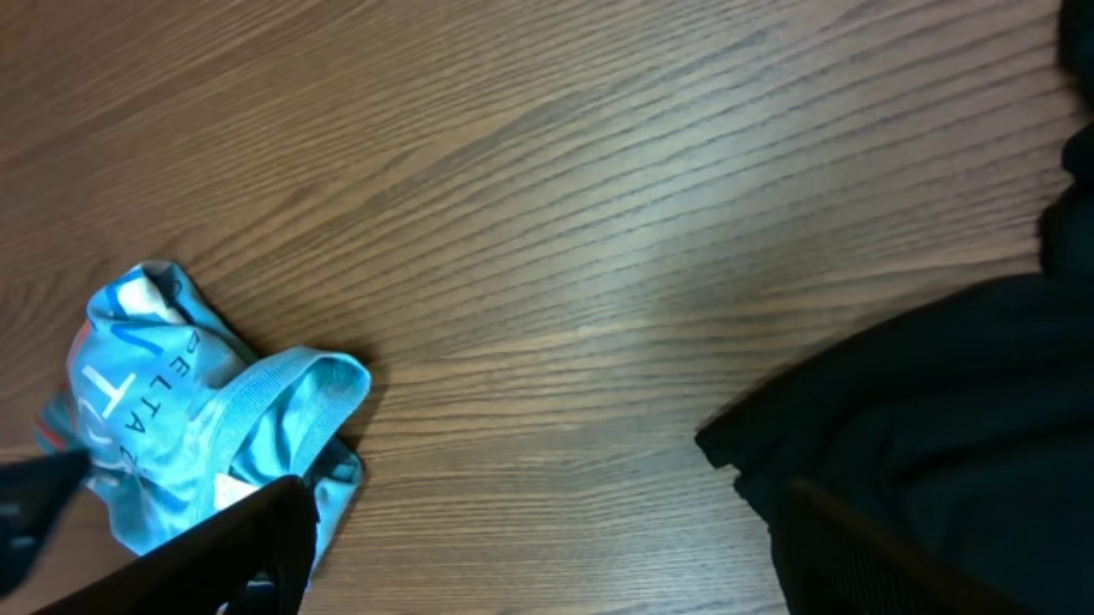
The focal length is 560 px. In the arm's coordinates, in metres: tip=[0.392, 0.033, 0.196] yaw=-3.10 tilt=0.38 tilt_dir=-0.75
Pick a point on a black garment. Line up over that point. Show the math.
Black garment: at (929, 419)
Spot straight below the gripper: (648, 311)
Error right in the image ≈ 0.127 m
Error up in the image ≈ -0.039 m
Image right, in the arm's axes = (cos(yaw), sin(yaw)) = (cos(-3.10), sin(-3.10)) = (-0.999, -0.042)
Image up, in the arm's axes = (-sin(yaw), cos(yaw)) = (0.042, -0.999)
Move = error right × image right + error up × image up = 0.127 × (-0.999, -0.042) + (-0.039) × (0.042, -0.999) = (-0.129, 0.034) m
Target = tip + move = (0.392, 0.033) + (-0.129, 0.034) = (0.263, 0.067) m
Length of the move = √((-0.129)² + 0.034²) = 0.133 m
Lined up before moving (within 0.02 m)? 0.133 ≥ 0.02, so no
